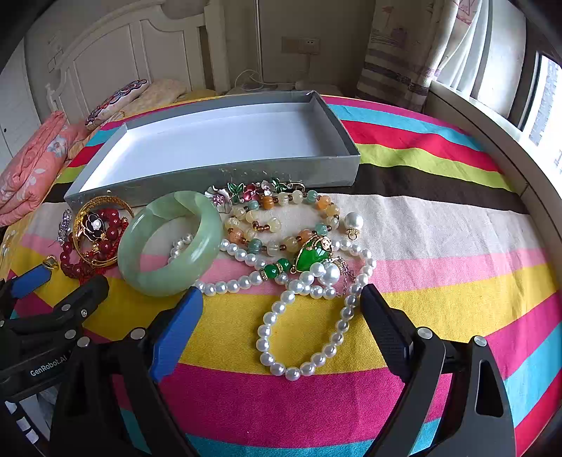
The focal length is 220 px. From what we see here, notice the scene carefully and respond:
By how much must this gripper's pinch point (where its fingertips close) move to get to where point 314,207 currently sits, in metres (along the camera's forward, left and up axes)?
(0.031, -0.023, 0.055)

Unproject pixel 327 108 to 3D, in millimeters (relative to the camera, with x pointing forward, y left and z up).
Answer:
(208, -50, 137)

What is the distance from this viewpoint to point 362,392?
0.084m

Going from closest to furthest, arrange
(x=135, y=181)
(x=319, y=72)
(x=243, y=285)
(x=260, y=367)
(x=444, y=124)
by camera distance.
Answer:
(x=260, y=367)
(x=243, y=285)
(x=135, y=181)
(x=444, y=124)
(x=319, y=72)

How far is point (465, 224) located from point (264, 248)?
0.612 ft

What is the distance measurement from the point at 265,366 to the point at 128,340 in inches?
2.69

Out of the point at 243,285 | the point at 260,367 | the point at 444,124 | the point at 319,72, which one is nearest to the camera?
the point at 260,367

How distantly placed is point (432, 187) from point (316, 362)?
0.636 ft

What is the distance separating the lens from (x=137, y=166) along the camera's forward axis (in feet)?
0.663

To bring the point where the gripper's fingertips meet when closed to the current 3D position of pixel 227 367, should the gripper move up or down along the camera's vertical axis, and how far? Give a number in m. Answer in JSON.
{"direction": "down", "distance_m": 0.035}

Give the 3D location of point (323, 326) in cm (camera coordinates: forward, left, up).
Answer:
(10.9, -2.3, -5.1)

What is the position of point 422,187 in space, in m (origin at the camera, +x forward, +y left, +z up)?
(0.177, -0.138, 0.044)

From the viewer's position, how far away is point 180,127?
0.826ft

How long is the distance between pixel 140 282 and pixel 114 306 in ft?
0.136

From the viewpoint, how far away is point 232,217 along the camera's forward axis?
153 mm

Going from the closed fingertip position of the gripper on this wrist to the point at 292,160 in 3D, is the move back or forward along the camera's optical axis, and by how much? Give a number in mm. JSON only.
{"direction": "forward", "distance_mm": 21}

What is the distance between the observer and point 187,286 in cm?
11.0

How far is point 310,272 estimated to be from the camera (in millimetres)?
119

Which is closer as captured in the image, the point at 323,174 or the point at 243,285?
the point at 243,285

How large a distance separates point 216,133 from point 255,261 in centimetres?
18.4

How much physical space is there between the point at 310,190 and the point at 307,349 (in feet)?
0.391

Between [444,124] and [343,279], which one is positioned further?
[444,124]

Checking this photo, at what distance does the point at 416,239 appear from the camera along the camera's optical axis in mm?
141

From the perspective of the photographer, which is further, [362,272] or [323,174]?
[323,174]

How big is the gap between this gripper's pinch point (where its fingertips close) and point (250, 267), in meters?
0.026

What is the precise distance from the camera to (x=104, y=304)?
110mm

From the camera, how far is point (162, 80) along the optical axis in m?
0.776
